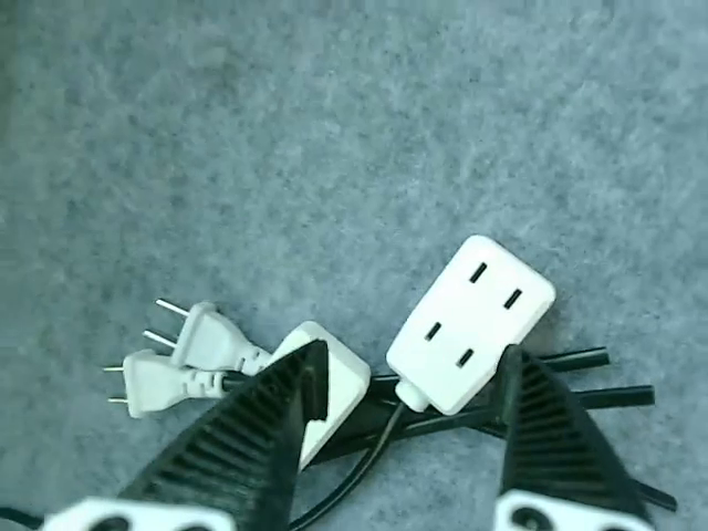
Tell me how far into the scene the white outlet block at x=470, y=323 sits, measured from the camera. Its depth is about 0.169 m.
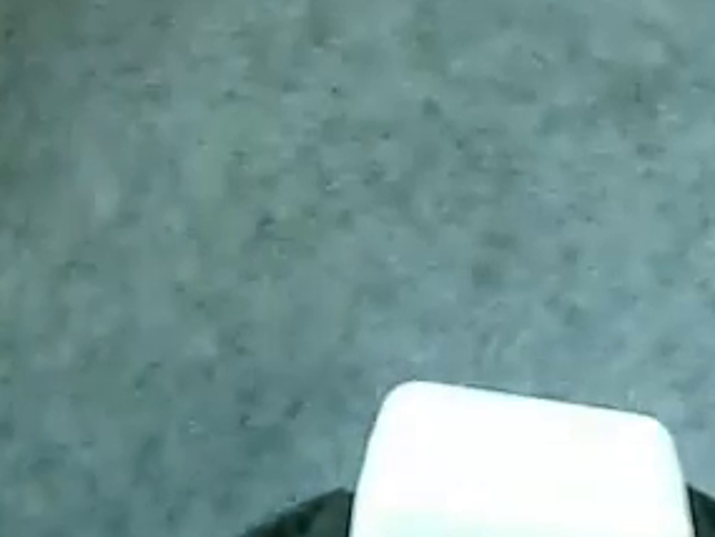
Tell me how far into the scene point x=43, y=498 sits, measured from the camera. Its depth is about 0.261 m.
